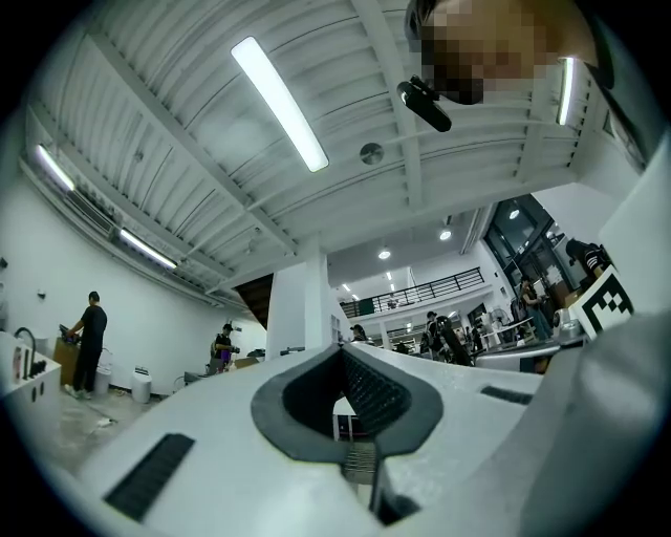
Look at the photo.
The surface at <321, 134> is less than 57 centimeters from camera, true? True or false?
false
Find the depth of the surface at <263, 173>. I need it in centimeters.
The surface at <263, 173> sits about 151.7 centimeters away.
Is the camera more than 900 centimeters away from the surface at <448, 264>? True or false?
false
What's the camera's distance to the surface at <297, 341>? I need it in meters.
2.578 meters, roughly.
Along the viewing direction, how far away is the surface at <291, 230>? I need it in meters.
Roughly 2.287 meters.
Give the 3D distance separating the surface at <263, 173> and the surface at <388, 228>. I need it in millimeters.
They're about 1674 millimeters apart.
